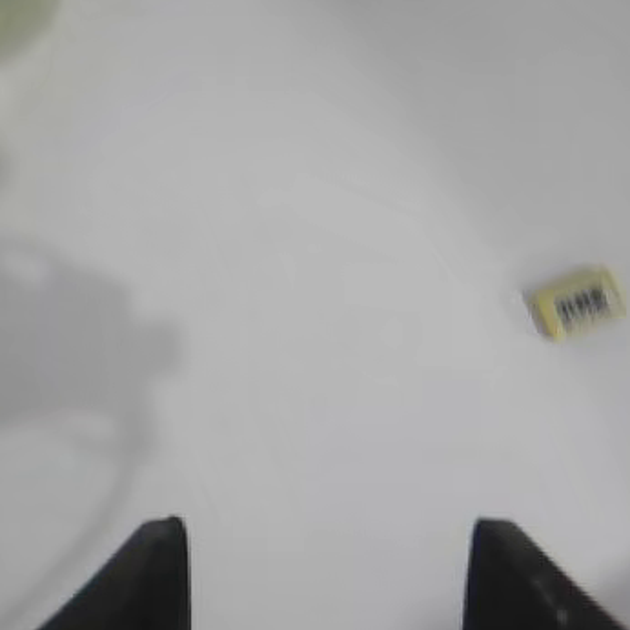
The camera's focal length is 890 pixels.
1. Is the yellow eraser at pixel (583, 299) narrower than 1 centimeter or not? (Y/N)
N
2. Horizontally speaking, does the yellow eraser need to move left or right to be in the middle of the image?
Left
